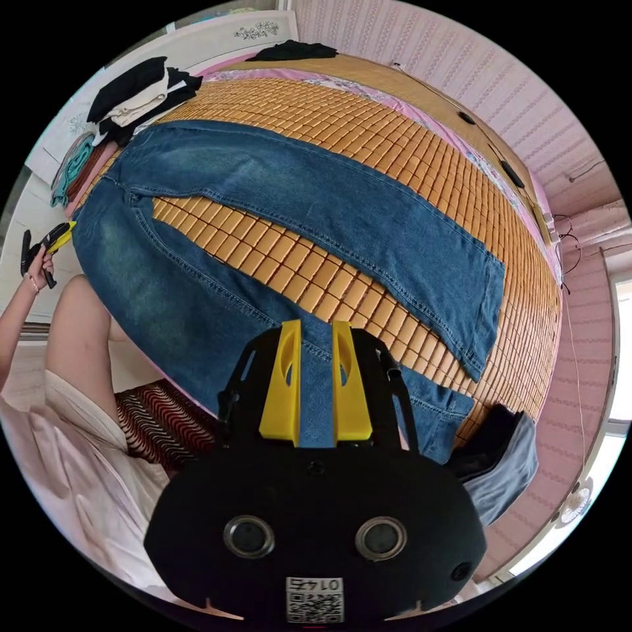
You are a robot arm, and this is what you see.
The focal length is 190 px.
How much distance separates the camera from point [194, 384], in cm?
24.9

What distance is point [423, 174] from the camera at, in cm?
31.6

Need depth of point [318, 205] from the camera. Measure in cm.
28.4

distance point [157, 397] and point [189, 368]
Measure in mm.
375

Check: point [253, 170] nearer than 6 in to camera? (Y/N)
N

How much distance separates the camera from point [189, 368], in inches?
9.7

